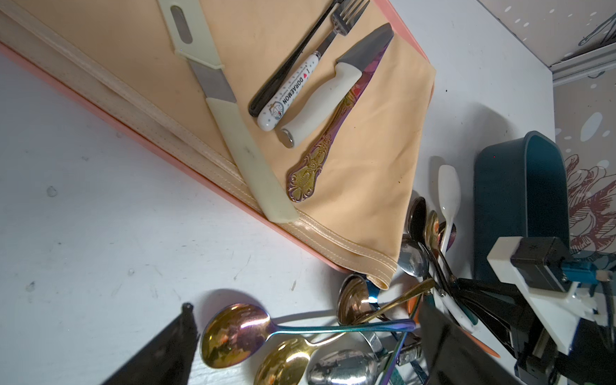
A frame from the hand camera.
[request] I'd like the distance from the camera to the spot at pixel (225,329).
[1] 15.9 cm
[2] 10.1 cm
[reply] 1
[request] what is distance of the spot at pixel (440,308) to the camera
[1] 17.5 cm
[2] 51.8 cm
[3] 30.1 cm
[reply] 3
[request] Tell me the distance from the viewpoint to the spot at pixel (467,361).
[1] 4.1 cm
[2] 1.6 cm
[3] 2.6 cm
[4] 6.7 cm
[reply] 4
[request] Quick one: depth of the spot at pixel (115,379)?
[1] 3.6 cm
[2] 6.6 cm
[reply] 2
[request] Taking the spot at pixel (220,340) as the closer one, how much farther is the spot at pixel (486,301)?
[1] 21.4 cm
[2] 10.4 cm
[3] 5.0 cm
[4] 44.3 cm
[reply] 2
